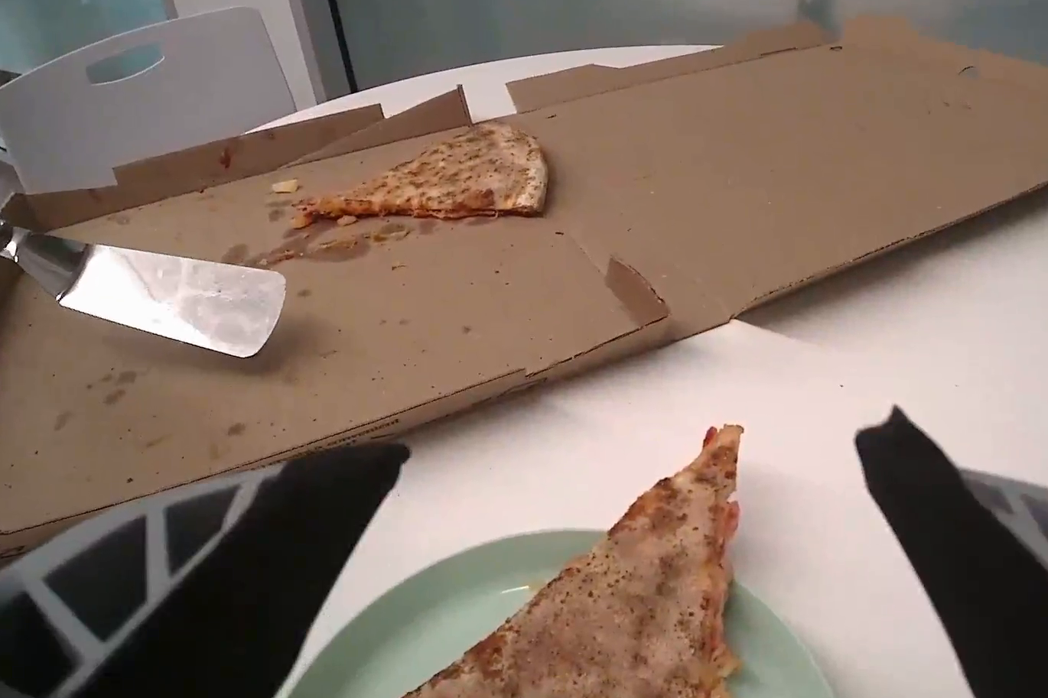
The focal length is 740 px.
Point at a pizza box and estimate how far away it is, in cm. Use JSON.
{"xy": [728, 176], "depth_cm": 58.2}
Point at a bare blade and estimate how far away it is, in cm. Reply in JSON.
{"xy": [225, 308], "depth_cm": 41.4}
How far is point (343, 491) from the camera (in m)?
0.094
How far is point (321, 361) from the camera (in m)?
0.421
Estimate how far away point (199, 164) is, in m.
0.649
